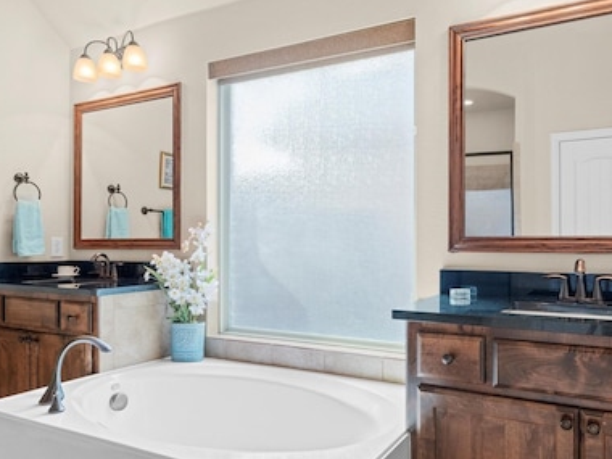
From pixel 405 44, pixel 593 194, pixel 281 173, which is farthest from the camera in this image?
pixel 281 173

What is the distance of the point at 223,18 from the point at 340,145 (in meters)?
0.96

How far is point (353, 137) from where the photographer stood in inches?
104

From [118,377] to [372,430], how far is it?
4.01ft

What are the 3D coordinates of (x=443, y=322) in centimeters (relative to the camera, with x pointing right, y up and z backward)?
(43, -29, -164)

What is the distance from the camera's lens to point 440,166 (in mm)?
2271

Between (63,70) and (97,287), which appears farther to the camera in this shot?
(63,70)

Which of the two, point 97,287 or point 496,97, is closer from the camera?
point 496,97

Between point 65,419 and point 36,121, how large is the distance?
221 cm

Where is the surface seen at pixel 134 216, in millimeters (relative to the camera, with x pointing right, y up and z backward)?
(-1006, 72, -3296)

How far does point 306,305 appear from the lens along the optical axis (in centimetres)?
276

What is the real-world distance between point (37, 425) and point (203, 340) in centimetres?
108

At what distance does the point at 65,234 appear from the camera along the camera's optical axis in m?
3.62

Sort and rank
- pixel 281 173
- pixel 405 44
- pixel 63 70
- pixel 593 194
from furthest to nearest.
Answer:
pixel 63 70 → pixel 281 173 → pixel 405 44 → pixel 593 194

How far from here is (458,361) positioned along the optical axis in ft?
5.34

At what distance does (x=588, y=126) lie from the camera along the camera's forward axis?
6.43ft

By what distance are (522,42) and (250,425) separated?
1961 millimetres

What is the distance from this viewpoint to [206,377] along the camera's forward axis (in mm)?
2544

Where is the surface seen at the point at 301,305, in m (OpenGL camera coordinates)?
(-0.02, -0.39, -2.78)

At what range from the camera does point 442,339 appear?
5.43 ft

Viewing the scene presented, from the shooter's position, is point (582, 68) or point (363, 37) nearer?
point (582, 68)

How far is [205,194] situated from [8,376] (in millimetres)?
1438

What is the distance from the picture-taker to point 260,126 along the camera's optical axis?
2947 mm
